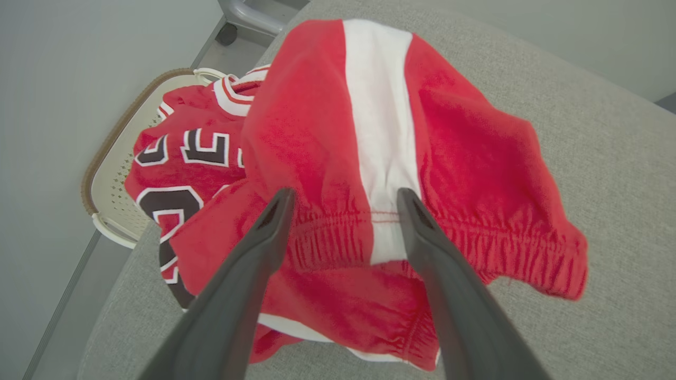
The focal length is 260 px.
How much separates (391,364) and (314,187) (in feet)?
0.46

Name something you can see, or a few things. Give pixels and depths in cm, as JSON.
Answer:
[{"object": "garment", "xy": [465, 159], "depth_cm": 11.0}, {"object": "white perforated basket", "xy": [111, 174], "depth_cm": 44.2}]

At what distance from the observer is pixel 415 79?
117mm

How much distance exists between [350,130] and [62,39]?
467 millimetres

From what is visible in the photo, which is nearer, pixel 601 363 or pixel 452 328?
pixel 452 328

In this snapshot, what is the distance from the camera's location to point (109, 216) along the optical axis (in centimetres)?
41.7

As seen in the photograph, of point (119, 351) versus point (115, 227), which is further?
point (115, 227)

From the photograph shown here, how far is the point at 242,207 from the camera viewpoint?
134 mm

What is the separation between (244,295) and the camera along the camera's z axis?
0.212ft

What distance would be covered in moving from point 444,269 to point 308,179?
0.06m

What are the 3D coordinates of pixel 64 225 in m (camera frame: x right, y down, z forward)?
(-0.455, 0.072, 0.406)

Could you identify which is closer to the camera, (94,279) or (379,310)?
(379,310)

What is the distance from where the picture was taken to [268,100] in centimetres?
11.6

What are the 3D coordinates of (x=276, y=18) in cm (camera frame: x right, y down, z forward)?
(-15.8, -42.4, 65.8)

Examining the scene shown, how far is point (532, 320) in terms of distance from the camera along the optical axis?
174mm

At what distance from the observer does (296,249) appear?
0.11 metres

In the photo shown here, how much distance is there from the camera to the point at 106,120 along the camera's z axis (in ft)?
1.40

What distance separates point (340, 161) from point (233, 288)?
59mm
